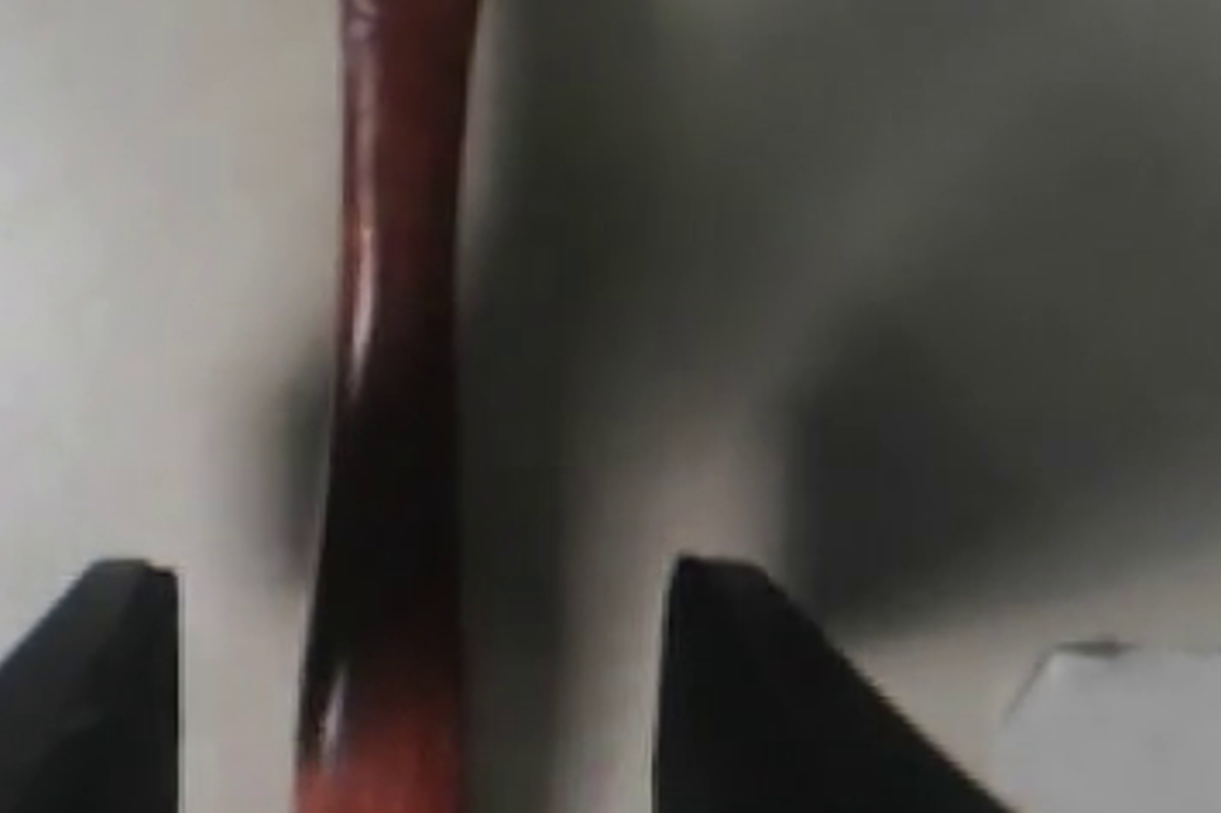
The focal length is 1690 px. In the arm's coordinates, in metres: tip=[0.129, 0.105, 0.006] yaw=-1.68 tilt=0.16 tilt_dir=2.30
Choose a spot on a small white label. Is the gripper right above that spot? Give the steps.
Small white label: at (1133, 766)
Spot straight below the gripper: (430, 661)
Offset right in the image ≈ 0.055 m
Offset up in the image ≈ -0.014 m
Image right, in the arm's axes = (cos(yaw), sin(yaw)) = (cos(-1.68), sin(-1.68)) = (-0.109, -0.994)
Image up, in the arm's axes = (-sin(yaw), cos(yaw)) = (0.994, -0.109)
Move = offset right × image right + offset up × image up = 0.055 × (-0.109, -0.994) + (-0.014) × (0.994, -0.109) = (-0.020, -0.053) m
Target = tip + move = (0.129, 0.105) + (-0.020, -0.053) = (0.109, 0.052) m
Length of the move = √((-0.020)² + (-0.053)²) = 0.057 m
Lined up (within 0.02 m)? 0.057 ≥ 0.02, so no
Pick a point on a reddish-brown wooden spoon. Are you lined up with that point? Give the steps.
Reddish-brown wooden spoon: at (389, 166)
Spot straight below the gripper: (430, 661)
Offset right in the image ≈ -0.004 m
Offset up in the image ≈ 0.038 m
Image right, in the arm's axes = (cos(yaw), sin(yaw)) = (cos(-1.68), sin(-1.68)) = (-0.109, -0.994)
Image up, in the arm's axes = (-sin(yaw), cos(yaw)) = (0.994, -0.109)
Move = offset right × image right + offset up × image up = -0.004 × (-0.109, -0.994) + 0.038 × (0.994, -0.109) = (0.038, 0.000) m
Target = tip + move = (0.129, 0.105) + (0.038, 0.000) = (0.167, 0.105) m
Length of the move = √(0.038² + 0.000²) = 0.038 m
Lined up (within 0.02 m)? 0.038 ≥ 0.02, so no
